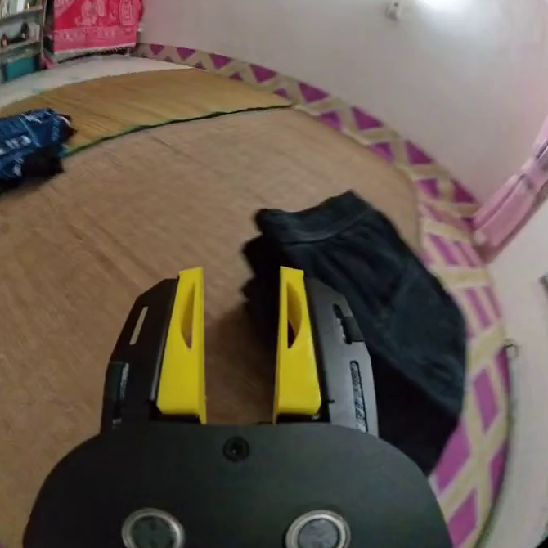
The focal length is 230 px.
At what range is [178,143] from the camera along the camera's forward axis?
21.24 inches

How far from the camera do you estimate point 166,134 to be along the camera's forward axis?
0.549 metres

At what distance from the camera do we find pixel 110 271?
27.7 cm

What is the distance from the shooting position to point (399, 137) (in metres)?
1.280

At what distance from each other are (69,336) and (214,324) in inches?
7.64

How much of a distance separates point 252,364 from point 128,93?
1.158 meters

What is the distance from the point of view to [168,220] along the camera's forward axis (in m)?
0.373

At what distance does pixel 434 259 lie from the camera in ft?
2.429

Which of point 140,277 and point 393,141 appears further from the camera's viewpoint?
point 393,141

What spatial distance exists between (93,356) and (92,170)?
0.403m

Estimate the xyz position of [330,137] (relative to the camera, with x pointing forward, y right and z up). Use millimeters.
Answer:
(1126, 331, 739)

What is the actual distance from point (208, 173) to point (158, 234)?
0.234 metres

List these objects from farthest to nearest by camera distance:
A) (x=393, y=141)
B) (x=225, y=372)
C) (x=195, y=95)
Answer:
(x=393, y=141) > (x=195, y=95) > (x=225, y=372)

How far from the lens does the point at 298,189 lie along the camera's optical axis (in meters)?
0.608

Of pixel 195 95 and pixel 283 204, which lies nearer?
pixel 283 204

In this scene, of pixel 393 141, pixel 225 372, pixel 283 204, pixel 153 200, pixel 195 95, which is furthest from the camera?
pixel 393 141

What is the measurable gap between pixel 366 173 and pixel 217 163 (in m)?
0.728

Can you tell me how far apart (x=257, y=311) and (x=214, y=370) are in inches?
3.72

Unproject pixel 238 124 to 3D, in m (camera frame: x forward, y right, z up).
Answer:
(0.769, -0.123, 0.574)

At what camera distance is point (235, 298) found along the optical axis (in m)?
0.336

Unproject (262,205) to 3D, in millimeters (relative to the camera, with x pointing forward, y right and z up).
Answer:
(501, -23, 152)

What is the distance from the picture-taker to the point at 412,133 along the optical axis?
1227mm

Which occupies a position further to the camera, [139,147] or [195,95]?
[195,95]
